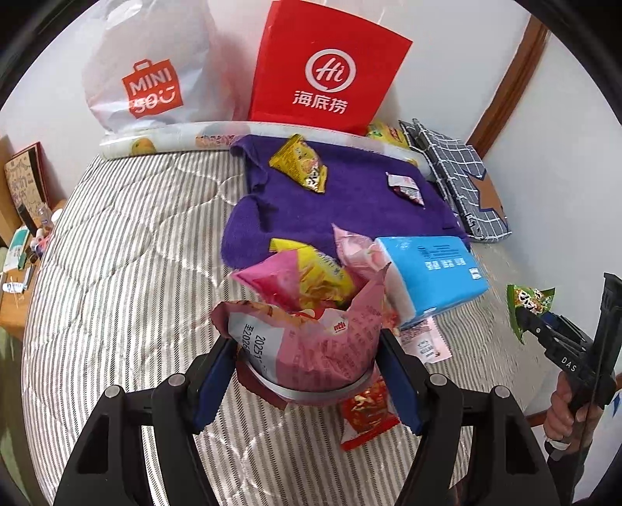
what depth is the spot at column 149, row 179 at about 10.4 in
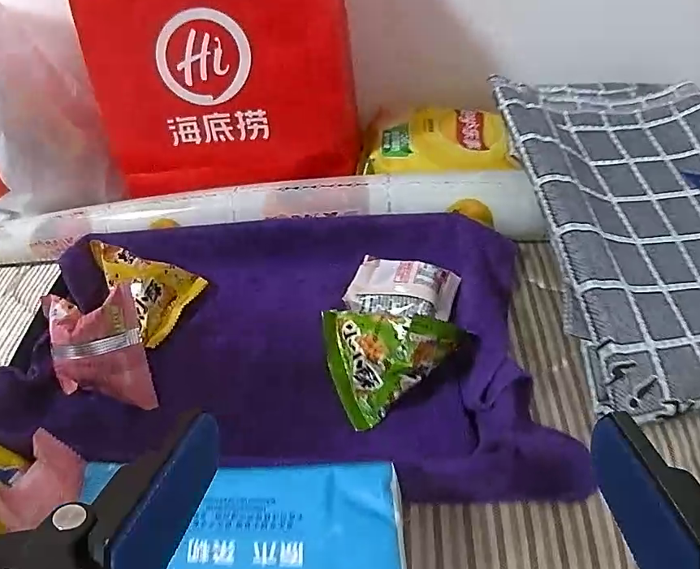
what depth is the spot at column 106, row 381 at about 11.5 in
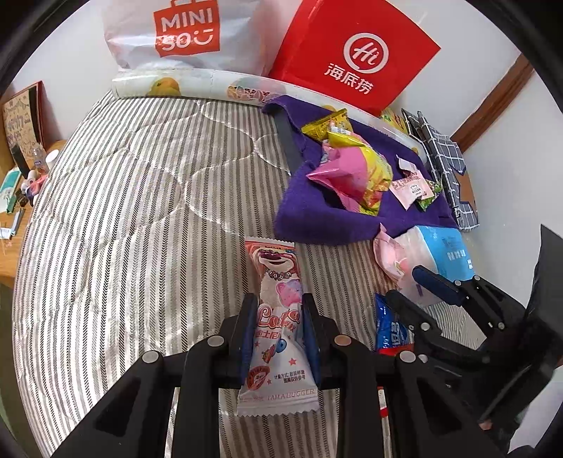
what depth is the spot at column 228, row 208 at about 7.4 in
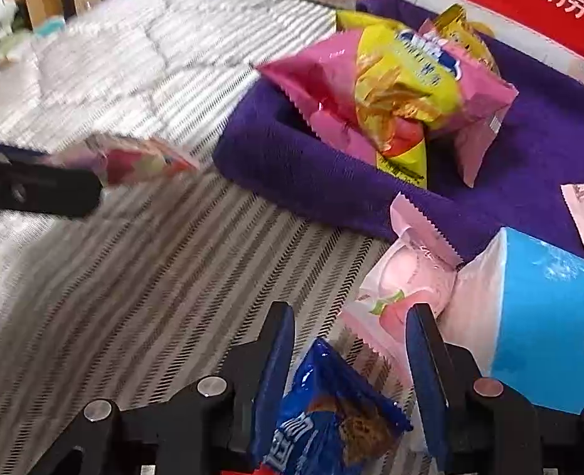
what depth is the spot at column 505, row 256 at about 5.0 in
